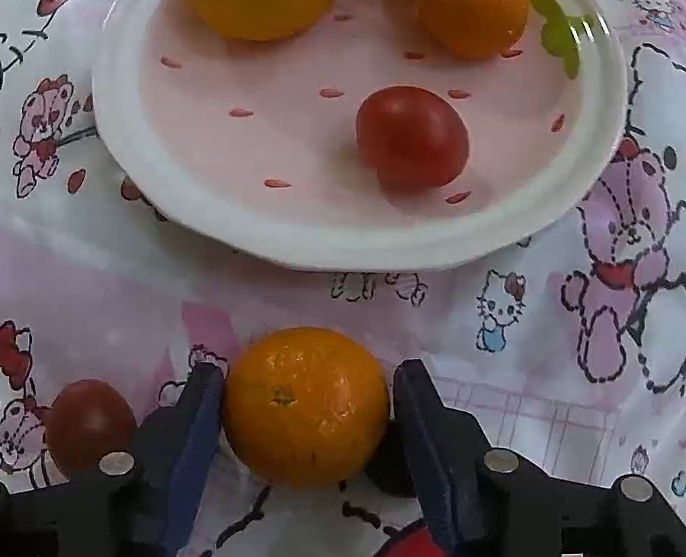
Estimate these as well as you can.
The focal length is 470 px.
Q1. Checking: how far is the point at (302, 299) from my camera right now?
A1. Its depth is about 14.0 centimeters.

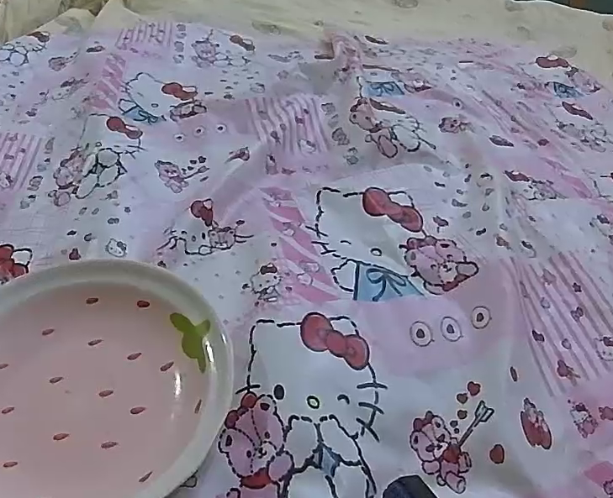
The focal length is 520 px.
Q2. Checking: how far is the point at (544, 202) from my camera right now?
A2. Its depth is about 44.2 centimeters.

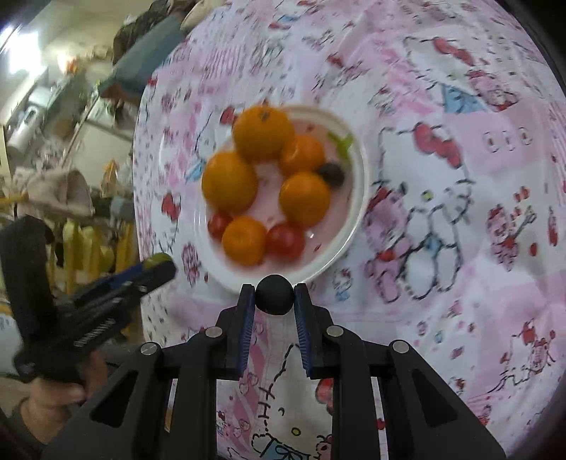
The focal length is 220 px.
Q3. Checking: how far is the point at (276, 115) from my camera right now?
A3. Its depth is about 18.3 centimeters.

